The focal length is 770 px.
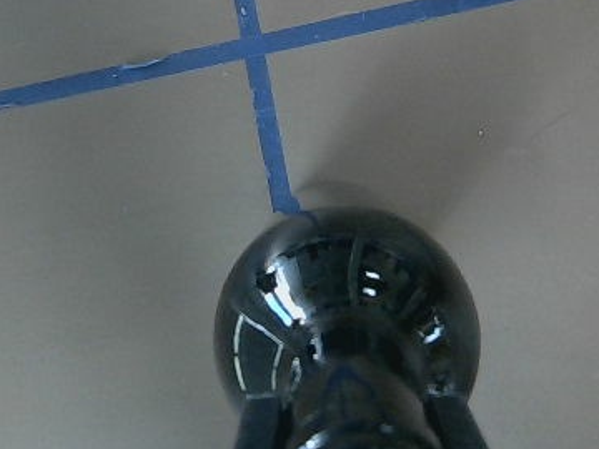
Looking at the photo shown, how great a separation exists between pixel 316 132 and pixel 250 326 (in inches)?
6.48

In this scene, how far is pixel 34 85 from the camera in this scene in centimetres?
37.9

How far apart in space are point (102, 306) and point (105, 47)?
128 mm

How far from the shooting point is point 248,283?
221 millimetres

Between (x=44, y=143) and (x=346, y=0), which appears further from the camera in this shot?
(x=44, y=143)

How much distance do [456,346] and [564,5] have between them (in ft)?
0.64

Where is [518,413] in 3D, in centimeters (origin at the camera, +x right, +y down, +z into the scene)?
(10.1, 8.7, 36.3)

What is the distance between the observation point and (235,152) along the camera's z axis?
1.207ft

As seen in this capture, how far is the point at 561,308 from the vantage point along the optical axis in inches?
13.96

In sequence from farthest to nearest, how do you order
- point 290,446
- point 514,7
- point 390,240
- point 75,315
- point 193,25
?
point 75,315 → point 193,25 → point 514,7 → point 390,240 → point 290,446

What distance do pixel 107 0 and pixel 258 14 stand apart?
0.249 feet

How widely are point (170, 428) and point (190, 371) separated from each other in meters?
0.03

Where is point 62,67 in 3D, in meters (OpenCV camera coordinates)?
(-0.117, -0.078, 0.375)

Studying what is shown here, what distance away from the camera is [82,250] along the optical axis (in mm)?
385

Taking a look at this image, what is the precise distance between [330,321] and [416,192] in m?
0.17

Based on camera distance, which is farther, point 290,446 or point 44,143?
point 44,143

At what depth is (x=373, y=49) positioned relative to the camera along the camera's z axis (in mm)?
352

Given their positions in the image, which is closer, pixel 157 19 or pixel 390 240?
pixel 390 240

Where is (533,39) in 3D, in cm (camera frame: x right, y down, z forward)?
(10.6, -8.4, 34.1)

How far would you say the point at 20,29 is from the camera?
1.235ft

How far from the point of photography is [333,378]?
15.5 cm

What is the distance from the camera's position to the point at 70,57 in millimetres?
374

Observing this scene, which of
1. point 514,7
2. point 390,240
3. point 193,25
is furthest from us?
point 193,25
